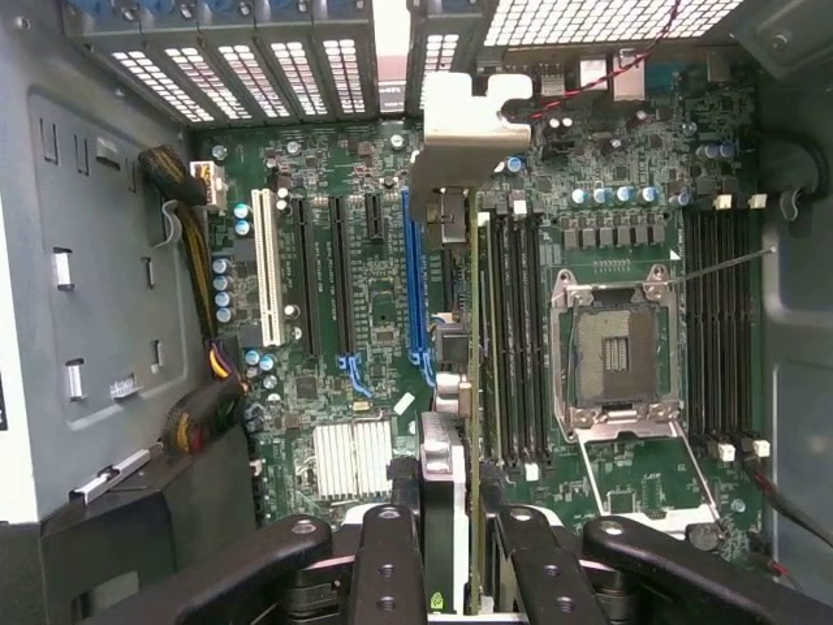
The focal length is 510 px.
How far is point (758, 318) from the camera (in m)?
0.304
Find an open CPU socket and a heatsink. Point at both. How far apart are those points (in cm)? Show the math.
Open CPU socket: pixel (617, 345), depth ≈ 30.1 cm
Heatsink: pixel (350, 460), depth ≈ 29.7 cm
Difference in the image plane ≈ 17.0 cm
Depth difference = 30.1 − 29.7 = 0.4 cm
Straight-line distance = √(difference in the image plane² + depth difference²) = √(17.0² + 0.4²) = 17.0 cm
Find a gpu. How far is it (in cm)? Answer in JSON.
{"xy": [448, 475], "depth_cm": 13.1}
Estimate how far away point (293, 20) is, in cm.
18.2
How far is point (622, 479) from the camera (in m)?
0.309
